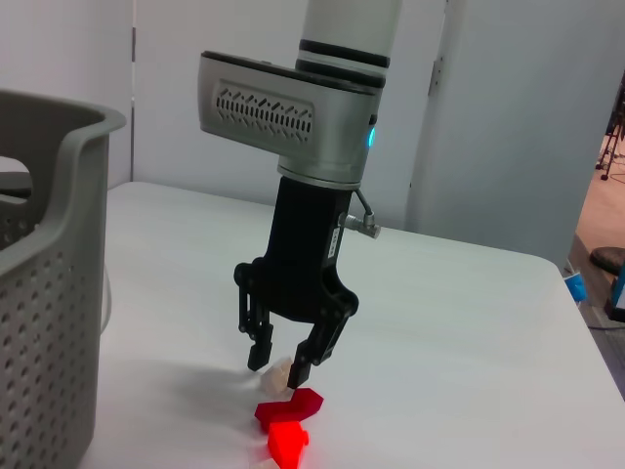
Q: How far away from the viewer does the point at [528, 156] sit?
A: ~80.0 cm
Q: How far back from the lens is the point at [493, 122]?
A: ~78.8 cm
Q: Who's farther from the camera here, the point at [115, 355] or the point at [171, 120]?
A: The point at [171, 120]
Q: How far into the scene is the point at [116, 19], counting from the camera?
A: ~76.3 cm
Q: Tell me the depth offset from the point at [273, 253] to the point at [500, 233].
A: ~48.5 cm
